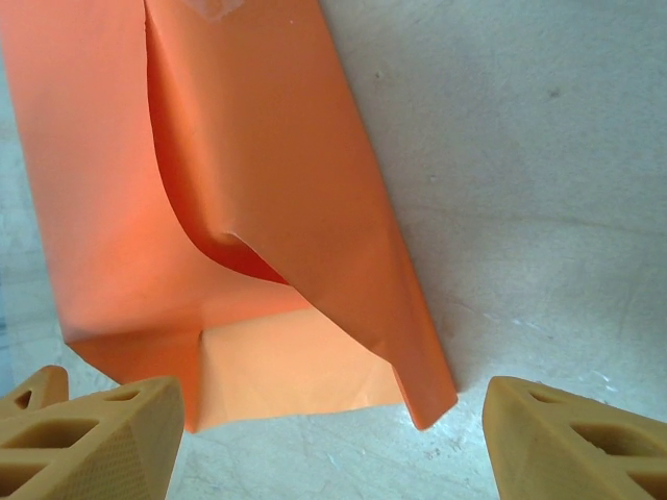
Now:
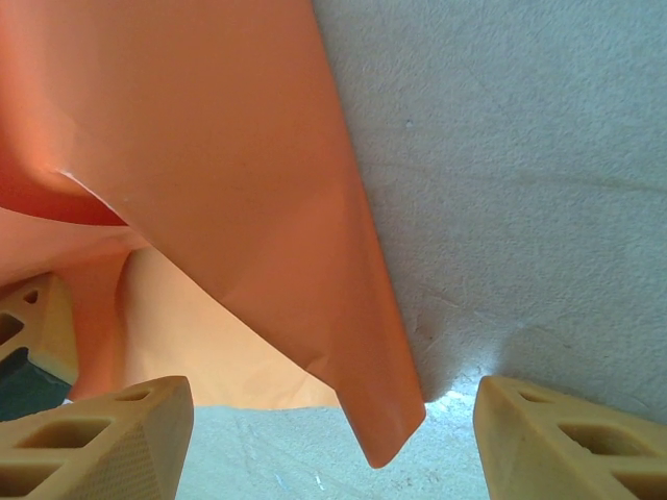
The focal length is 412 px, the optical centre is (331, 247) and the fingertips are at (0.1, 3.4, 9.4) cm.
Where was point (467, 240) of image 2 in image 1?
[476, 261]
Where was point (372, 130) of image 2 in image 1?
[406, 182]
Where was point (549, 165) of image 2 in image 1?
[531, 207]
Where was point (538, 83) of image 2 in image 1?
[520, 153]
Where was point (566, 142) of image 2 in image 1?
[541, 192]
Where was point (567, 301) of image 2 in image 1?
[548, 304]
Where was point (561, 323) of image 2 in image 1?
[544, 320]
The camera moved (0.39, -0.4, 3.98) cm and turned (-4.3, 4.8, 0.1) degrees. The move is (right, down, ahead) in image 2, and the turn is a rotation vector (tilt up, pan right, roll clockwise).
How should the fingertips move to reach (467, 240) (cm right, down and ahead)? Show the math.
Same point in image 1: (476, 261)
Lens distortion: small
With the camera's turn undone = (476, 261) rotated by (4.3, -4.8, -0.1) degrees = (438, 230)
Disparity in x = 438 − 467 = -29 px
Pixels from centre = 438 − 331 = 107 px
Depth = (focal length × move right − pixels from centre × move ahead) / disparity = (412 × 0.39 − 107 × 3.98) / (-29) = (160.68 − 425.86) / (-29) = -265.18 / (-29) = 9.1 cm
Right of the camera = (x − centre x) × depth / focal length = (467 − 331) × 9.1 / 412 = 3.0 cm
Down from the camera = (y − centre y) × depth / focal length = (240 − 247) × 9.1 / 412 = -0.2 cm
Offset = (right, down, depth) − fingertips = (3.0, -0.2, 9.1) − (0.1, 3.4, 9.4) = (2.9, -3.6, -0.3) cm
If I closed now, would that point be between the fingertips? no
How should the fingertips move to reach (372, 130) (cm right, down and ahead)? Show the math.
Same point in image 1: (406, 182)
Lens distortion: small
With the camera's turn undone = (406, 182) rotated by (4.3, -4.8, -0.1) degrees = (371, 151)
Disparity in y = 151 − 130 = 21 px
Pixels from centre = 151 − 247 = -96 px
Depth = (focal length × move down − pixels from centre × move ahead) / disparity = (412 × (-0.4) − (-96) × 3.98) / 21 = (-164.8 − (-382.08)) / 21 = 217.28 / 21 = 10.3 cm
Right of the camera = (x − centre x) × depth / focal length = (372 − 331) × 10.3 / 412 = 1.0 cm
Down from the camera = (y − centre y) × depth / focal length = (130 − 247) × 10.3 / 412 = -2.9 cm
Offset = (right, down, depth) − fingertips = (1.0, -2.9, 10.3) − (0.1, 3.4, 9.4) = (0.9, -6.3, 0.9) cm
If I closed now, would that point be between the fingertips? no
